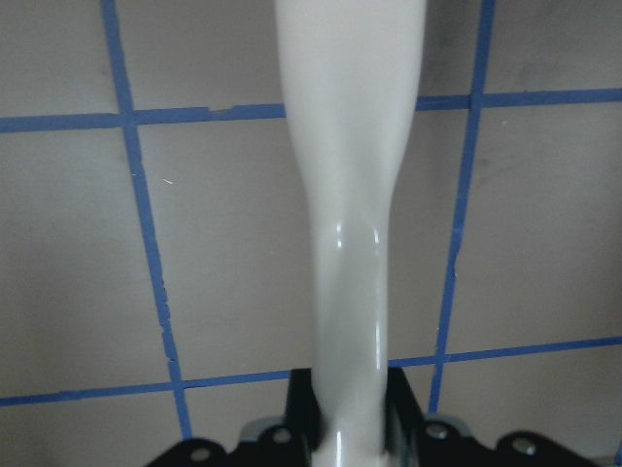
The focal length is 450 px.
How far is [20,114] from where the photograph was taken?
29.4 centimetres

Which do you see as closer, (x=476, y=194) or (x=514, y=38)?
(x=514, y=38)

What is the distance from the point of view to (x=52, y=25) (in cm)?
27.5

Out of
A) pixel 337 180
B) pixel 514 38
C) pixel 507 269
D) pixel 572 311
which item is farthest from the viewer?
pixel 572 311

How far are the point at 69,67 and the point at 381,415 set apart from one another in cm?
28.2

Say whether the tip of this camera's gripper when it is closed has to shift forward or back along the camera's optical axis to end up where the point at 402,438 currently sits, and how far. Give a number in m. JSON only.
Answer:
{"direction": "back", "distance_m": 0.033}

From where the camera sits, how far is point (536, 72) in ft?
1.061

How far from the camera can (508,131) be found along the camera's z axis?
0.340m

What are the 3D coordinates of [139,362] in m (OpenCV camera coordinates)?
(-0.155, 0.115, 0.391)

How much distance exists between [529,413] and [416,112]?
0.356m

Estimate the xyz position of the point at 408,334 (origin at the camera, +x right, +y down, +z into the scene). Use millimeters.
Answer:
(84, 95, 413)

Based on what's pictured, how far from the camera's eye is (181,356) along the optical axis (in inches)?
15.49

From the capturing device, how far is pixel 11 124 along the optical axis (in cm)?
29.6

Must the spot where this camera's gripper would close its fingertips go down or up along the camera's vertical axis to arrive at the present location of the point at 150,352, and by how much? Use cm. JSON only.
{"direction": "down", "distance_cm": 4.6}

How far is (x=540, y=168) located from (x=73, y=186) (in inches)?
13.93

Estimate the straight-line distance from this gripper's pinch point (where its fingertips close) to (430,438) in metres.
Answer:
0.052

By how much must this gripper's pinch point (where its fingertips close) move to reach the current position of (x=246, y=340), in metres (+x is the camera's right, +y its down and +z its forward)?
(-0.073, 0.036, 0.235)

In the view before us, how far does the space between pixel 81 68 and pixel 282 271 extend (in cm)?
20.2

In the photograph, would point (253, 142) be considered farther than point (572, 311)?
No

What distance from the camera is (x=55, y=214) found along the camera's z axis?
1.070ft

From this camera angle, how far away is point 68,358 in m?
0.381

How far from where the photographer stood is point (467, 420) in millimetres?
472

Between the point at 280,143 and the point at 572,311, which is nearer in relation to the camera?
the point at 280,143

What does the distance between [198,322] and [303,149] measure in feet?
0.942

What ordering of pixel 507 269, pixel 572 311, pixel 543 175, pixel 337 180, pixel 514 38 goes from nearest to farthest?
pixel 337 180, pixel 514 38, pixel 543 175, pixel 507 269, pixel 572 311

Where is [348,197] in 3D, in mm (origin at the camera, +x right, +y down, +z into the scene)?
(9, -9, 127)

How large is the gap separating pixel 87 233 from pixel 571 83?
0.376m
